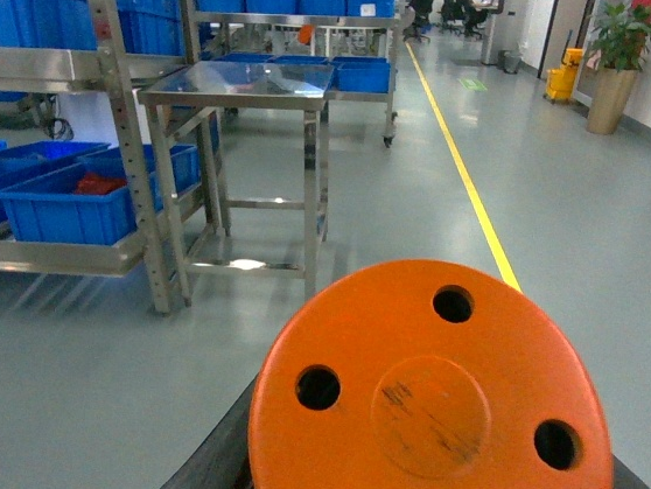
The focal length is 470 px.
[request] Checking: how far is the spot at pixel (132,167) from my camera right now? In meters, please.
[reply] 1.429 meters.
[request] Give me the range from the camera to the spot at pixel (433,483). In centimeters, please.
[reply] 6.8 centimeters.
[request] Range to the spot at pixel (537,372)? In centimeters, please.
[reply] 6.9 centimeters.
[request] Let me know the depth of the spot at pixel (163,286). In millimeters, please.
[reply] 1657 millimeters.
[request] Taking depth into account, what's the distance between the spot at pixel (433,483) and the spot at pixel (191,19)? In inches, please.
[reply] 80.0 inches.
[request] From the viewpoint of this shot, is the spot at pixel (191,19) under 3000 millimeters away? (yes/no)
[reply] Yes.
